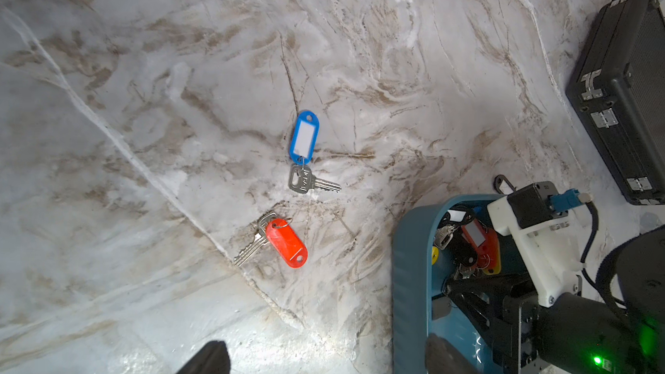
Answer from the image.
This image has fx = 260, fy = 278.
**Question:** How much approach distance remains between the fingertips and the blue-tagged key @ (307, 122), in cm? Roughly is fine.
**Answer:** The blue-tagged key @ (307, 122): 18 cm.

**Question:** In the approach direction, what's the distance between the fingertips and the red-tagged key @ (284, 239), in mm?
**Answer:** That'd be 127 mm.

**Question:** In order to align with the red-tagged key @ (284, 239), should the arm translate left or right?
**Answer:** Left.

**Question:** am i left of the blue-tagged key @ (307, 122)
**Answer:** No

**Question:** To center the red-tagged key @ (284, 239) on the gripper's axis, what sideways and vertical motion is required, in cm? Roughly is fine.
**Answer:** Shift 4 cm left and 4 cm down.

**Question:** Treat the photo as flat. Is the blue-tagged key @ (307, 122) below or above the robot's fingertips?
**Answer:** The blue-tagged key @ (307, 122) appears above the robot's fingertips in the photo.

